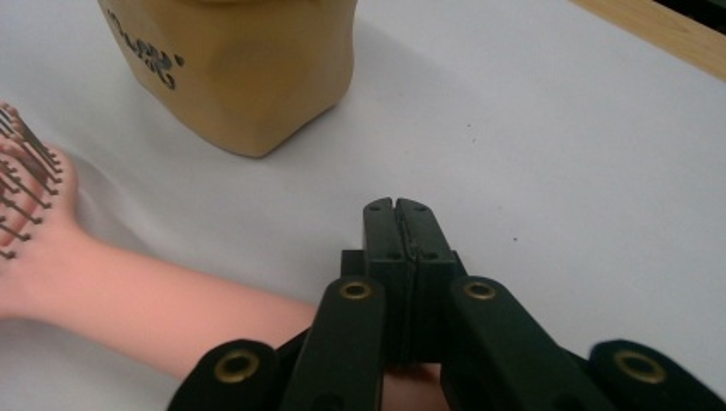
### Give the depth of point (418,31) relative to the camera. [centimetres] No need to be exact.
18

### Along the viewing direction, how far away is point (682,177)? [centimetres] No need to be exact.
16

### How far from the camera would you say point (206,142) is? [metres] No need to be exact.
0.13

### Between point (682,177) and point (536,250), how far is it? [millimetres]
84

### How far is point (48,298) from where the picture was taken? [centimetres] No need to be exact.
9

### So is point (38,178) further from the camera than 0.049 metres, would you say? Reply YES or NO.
YES

